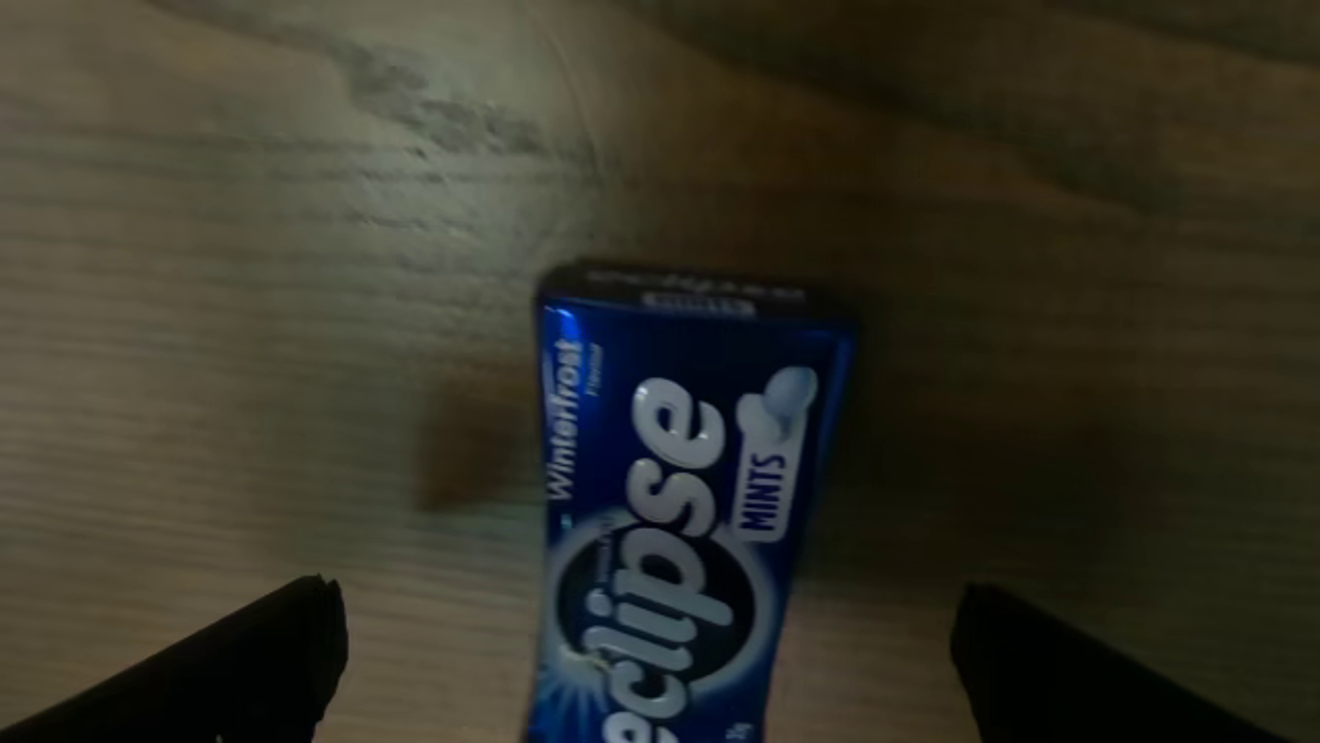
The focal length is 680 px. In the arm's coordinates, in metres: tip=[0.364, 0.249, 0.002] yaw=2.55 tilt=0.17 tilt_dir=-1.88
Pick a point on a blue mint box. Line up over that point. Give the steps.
Blue mint box: pixel (691, 514)
Going straight down, the gripper lands at: (658, 585)
Offset right in the image ≈ 0.004 m
Offset up in the image ≈ 0.018 m
Image right, in the arm's axes = (cos(yaw), sin(yaw)) = (cos(2.55), sin(2.55)) = (-0.830, 0.558)
Image up, in the arm's axes = (-sin(yaw), cos(yaw)) = (-0.558, -0.830)
Move = offset right × image right + offset up × image up = 0.004 × (-0.830, 0.558) + 0.018 × (-0.558, -0.830) = (-0.013, -0.013) m
Goal = tip + move = (0.364, 0.249) + (-0.013, -0.013) = (0.351, 0.236) m
Distance to move = √((-0.013)² + (-0.013)²) = 0.018 m
Already lined up (within 0.02 m)? 0.018 < 0.02, so yes
